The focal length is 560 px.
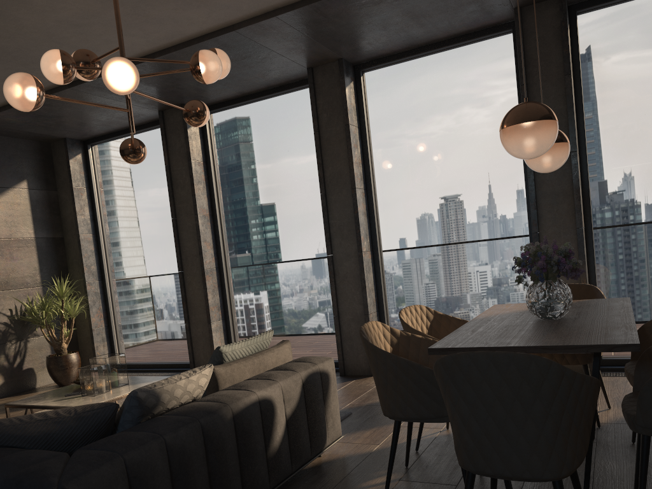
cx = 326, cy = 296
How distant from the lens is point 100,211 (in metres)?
7.26

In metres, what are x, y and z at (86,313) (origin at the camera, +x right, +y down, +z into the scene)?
(-3.06, 0.22, 7.20)

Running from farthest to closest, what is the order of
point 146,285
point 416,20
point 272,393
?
point 146,285
point 416,20
point 272,393

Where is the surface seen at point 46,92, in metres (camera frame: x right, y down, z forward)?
(-2.67, -1.95, 5.38)

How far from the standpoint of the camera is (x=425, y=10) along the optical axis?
4.37m

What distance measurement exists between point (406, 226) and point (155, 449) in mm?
3821

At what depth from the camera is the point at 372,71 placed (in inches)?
213

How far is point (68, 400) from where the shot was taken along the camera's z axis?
427 cm

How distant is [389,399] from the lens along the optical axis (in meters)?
2.64

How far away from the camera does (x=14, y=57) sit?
4.54 m

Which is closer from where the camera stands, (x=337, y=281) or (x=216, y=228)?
(x=337, y=281)

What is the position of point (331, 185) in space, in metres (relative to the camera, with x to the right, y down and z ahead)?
(0.05, -1.07, 5.44)

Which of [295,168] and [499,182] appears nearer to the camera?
[499,182]

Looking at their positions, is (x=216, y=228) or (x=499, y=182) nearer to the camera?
(x=499, y=182)

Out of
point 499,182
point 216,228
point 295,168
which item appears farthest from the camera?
point 216,228

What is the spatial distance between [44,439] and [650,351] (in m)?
2.56

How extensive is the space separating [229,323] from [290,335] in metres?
0.79

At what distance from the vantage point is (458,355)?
183 cm

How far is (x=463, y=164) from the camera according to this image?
5.11 metres

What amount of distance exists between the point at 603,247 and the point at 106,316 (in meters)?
5.87

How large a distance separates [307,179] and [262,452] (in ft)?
12.3

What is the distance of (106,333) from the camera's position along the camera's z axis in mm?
7341

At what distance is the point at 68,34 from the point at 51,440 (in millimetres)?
3353
